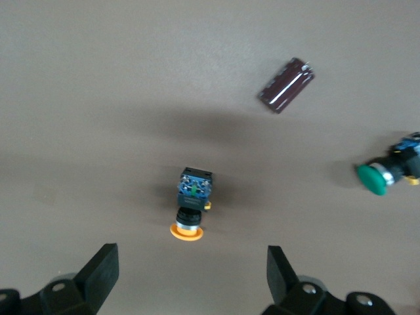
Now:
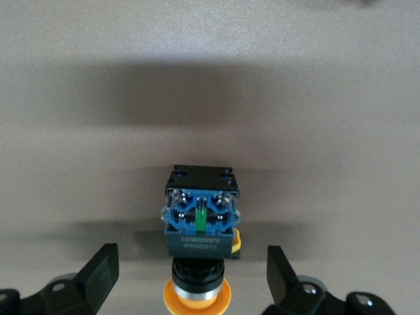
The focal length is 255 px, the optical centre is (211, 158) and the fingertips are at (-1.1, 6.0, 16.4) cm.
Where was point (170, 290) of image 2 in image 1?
[174, 226]
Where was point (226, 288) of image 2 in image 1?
[200, 229]
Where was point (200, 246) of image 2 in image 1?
[191, 202]
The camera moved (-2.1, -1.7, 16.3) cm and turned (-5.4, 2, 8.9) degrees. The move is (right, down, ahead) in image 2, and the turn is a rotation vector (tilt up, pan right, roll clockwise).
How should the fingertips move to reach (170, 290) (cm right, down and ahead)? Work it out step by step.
Same point in image 1: (174, 226)
Lens distortion: small
Corrected for the turn = (174, 226) rotated by (5.4, -2, -8.9) degrees = (175, 207)
Shift in y = 207 - 290 = -83 px
Pixels from centre = 207 - 158 = 49 px
Depth = (focal length * move down - pixels from centre * move ahead) / shift = (255 * (-1.7) - 49 * 16.3) / (-83) = (-433.5 - 798.7) / (-83) = -1232.2 / (-83) = 14.8 cm
Right of the camera = (x - centre x) * depth / focal length = (170 - 211) * 14.8 / 255 = -2.4 cm
Down from the camera = (y - centre y) * depth / focal length = (290 - 158) * 14.8 / 255 = 7.7 cm
From the fingertips = (right, down, depth) - fingertips = (-2.4, 7.7, 14.8) - (-1.1, 6.0, 16.4) = (-1.3, 1.7, -1.6) cm
Would the fingertips close on that exact spot? maybe
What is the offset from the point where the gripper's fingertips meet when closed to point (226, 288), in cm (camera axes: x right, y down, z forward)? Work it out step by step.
Same point in image 1: (200, 229)
Lens distortion: small
Corrected for the turn = (200, 229) rotated by (5.4, -2, -8.9) degrees = (200, 205)
Shift in y = 205 - 288 = -83 px
Pixels from centre = 205 - 158 = 47 px
Depth = (focal length * move down - pixels from centre * move ahead) / shift = (255 * (-1.7) - 47 * 16.3) / (-83) = (-433.5 - 766.1) / (-83) = -1199.6 / (-83) = 14.5 cm
Right of the camera = (x - centre x) * depth / focal length = (226 - 211) * 14.5 / 255 = 0.9 cm
Down from the camera = (y - centre y) * depth / focal length = (288 - 158) * 14.5 / 255 = 7.4 cm
From the fingertips = (right, down, depth) - fingertips = (0.9, 7.4, 14.5) - (-1.1, 6.0, 16.4) = (2.0, 1.4, -1.9) cm
Would the fingertips close on that exact spot? maybe
